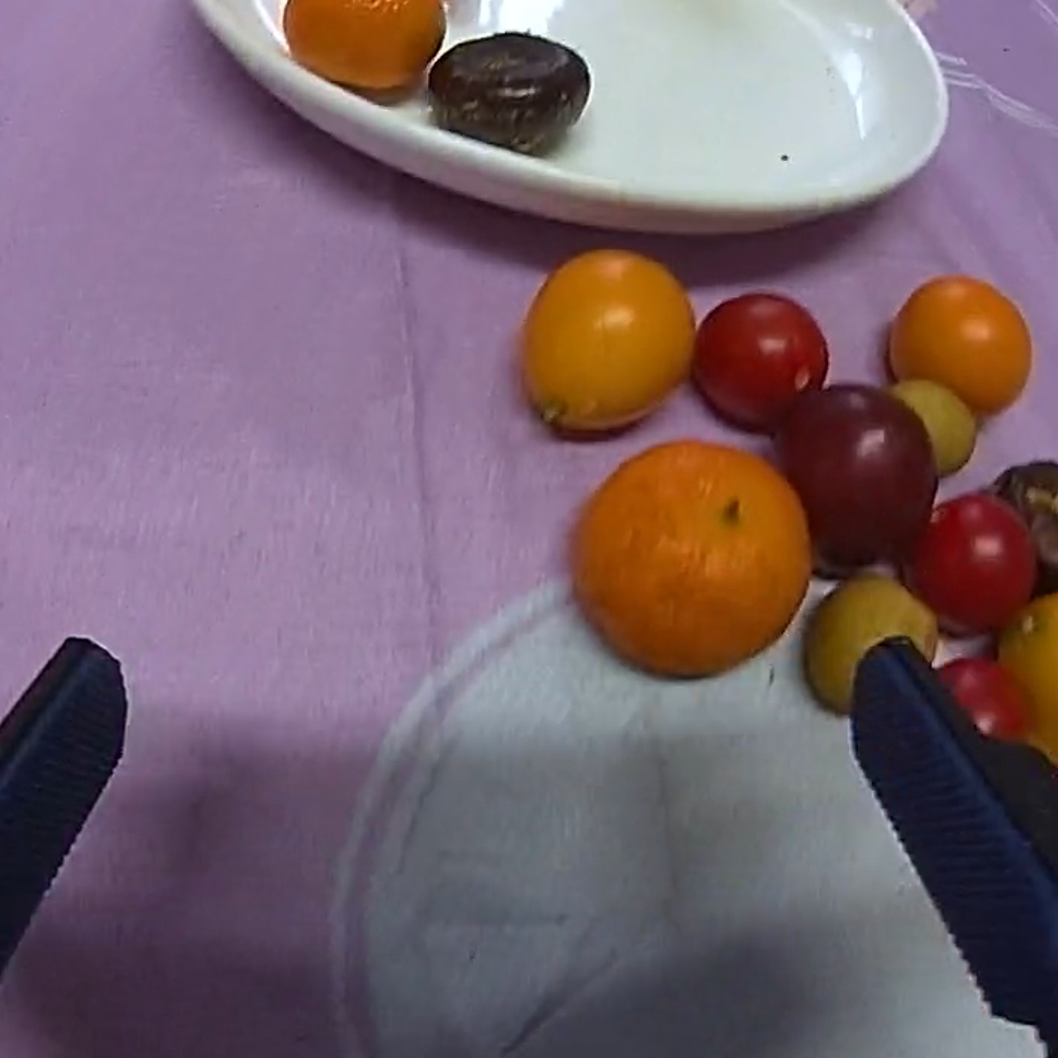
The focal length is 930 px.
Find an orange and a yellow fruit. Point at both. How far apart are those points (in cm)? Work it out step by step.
Orange: at (695, 558), depth ≈ 15.3 cm
Yellow fruit: at (861, 612), depth ≈ 16.4 cm
Difference in the image plane ≈ 3.9 cm
Depth difference = 16.4 − 15.3 = 1.1 cm
Straight-line distance = √(difference in the image plane² + depth difference²) = √(3.9² + 1.1²) = 4.1 cm
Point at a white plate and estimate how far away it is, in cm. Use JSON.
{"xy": [770, 96], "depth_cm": 29.0}
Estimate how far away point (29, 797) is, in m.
0.08
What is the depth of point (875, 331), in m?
0.24
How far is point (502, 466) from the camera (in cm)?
19.2
